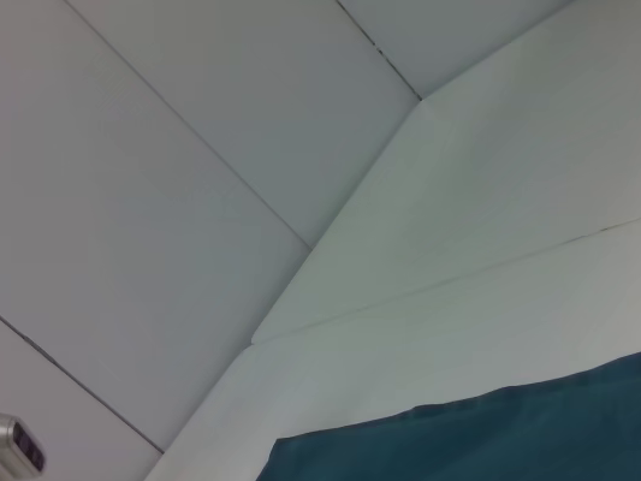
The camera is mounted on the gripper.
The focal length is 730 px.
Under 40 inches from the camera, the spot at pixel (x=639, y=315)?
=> yep
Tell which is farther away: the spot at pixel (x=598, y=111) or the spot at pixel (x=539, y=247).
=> the spot at pixel (x=598, y=111)
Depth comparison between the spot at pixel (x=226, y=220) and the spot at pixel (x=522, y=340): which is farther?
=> the spot at pixel (x=226, y=220)
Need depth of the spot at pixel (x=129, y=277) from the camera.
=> roughly 39.5 inches
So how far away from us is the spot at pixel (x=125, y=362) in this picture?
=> roughly 38.3 inches
